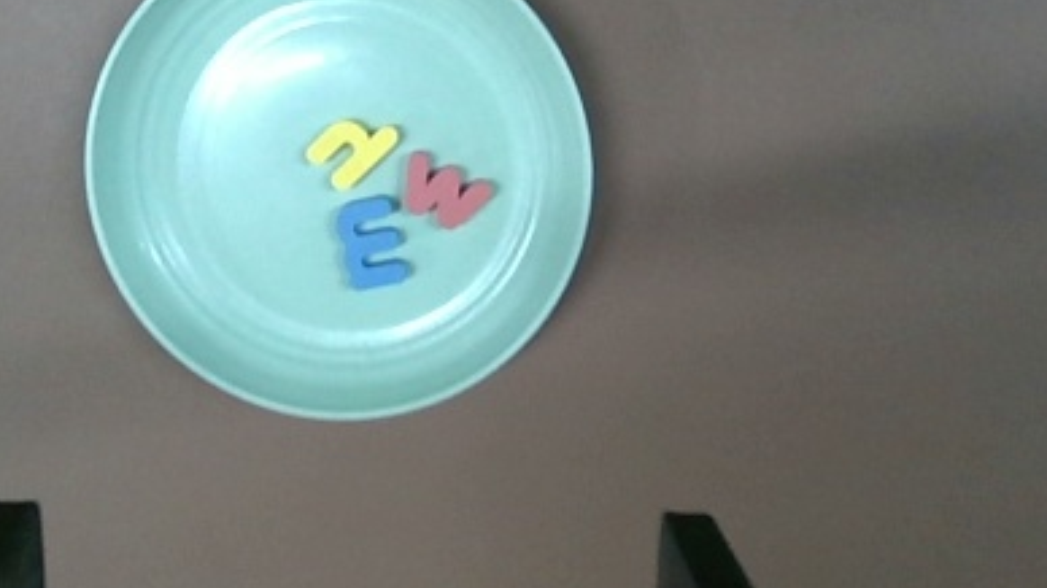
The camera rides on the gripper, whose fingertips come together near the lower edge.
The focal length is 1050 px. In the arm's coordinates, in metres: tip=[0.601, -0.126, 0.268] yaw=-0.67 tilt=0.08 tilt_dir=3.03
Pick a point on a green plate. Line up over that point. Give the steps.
Green plate: at (168, 49)
Spot straight below the gripper: (439, 232)
Gap right in the image ~ -0.108 m
Gap up in the image ~ 0.077 m
Image right, in the arm's axes = (cos(yaw), sin(yaw)) = (cos(-0.67), sin(-0.67)) = (0.784, -0.621)
Image up, in the arm's axes = (-sin(yaw), cos(yaw)) = (0.621, 0.784)
Move = gap right * image right + gap up * image up = -0.108 * (0.784, -0.621) + 0.077 * (0.621, 0.784) = (-0.037, 0.127) m
Target = tip + move = (0.601, -0.126) + (-0.037, 0.127) = (0.564, 0.001) m
Length of the move = sqrt((-0.037)**2 + 0.127**2) = 0.132 m
Already lined up (within 0.02 m)? 0.132 >= 0.02, so no
